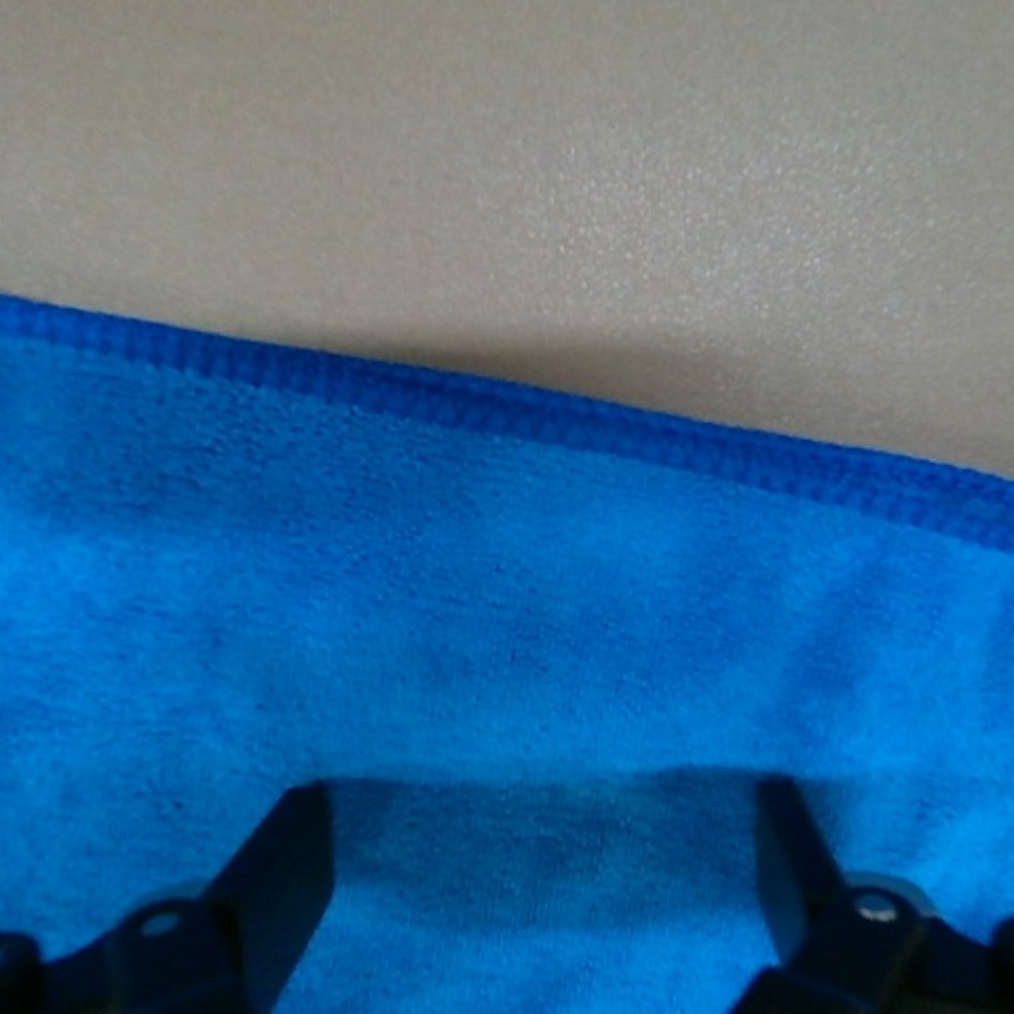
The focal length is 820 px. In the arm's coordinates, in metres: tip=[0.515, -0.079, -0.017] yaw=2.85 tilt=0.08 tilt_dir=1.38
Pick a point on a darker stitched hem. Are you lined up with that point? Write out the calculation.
Darker stitched hem: pixel (613, 429)
Where the gripper would land: (542, 807)
Offset right in the picture ≈ 0.013 m
Offset up in the picture ≈ 0.077 m
Picture right, in the arm's axes = (cos(yaw), sin(yaw)) = (cos(2.85), sin(2.85)) = (-0.958, 0.287)
Picture up, in the arm's axes = (-sin(yaw), cos(yaw)) = (-0.287, -0.958)
Move = offset right × picture right + offset up × picture up = 0.013 × (-0.958, 0.287) + 0.077 × (-0.287, -0.958) = (-0.035, -0.070) m
New position = tip + move = (0.515, -0.079) + (-0.035, -0.070) = (0.480, -0.149) m
Length of the move = √((-0.035)² + (-0.070)²) = 0.078 m
Lined up (within 0.02 m)? 0.078 ≥ 0.02, so no
